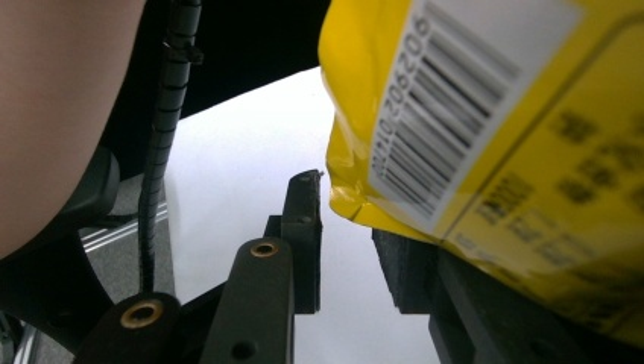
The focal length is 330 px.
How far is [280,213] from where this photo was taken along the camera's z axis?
0.267 metres

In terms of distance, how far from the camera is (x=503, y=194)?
6.2 cm

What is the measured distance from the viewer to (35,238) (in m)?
0.220

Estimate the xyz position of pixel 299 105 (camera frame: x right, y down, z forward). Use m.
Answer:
(-0.023, -0.083, 0.359)

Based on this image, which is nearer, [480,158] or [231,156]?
[480,158]

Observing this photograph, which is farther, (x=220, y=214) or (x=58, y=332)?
(x=58, y=332)

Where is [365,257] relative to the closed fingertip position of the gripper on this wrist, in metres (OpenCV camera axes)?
(0.021, 0.046, 0.116)

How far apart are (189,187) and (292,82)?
172mm

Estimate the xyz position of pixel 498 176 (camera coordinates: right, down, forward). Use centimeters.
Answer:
(3.3, -0.1, 6.1)

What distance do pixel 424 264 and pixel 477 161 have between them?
0.030 meters

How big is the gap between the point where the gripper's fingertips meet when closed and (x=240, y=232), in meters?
0.171

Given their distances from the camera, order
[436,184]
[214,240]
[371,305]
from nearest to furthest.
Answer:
[436,184] < [371,305] < [214,240]

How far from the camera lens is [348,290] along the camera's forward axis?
0.216m

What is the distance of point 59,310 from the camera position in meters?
0.304

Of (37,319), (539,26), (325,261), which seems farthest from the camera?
(37,319)

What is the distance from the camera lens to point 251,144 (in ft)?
1.084

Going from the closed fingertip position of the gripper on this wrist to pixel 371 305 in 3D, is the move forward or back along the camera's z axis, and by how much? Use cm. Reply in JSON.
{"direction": "forward", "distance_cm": 9.4}

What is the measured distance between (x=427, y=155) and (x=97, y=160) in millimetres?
277

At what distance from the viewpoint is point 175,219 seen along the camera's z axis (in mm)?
287

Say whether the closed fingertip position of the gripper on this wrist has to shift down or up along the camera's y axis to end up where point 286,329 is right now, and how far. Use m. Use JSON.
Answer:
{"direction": "down", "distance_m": 0.017}

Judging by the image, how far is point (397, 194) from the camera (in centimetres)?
7.9

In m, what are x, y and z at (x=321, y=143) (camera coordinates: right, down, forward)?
(0.000, -0.036, 0.312)

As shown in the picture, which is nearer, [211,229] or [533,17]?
[533,17]

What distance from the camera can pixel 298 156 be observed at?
30.6 centimetres

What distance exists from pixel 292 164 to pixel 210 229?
90mm

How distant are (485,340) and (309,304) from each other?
4.4cm

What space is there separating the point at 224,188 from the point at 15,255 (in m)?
0.150
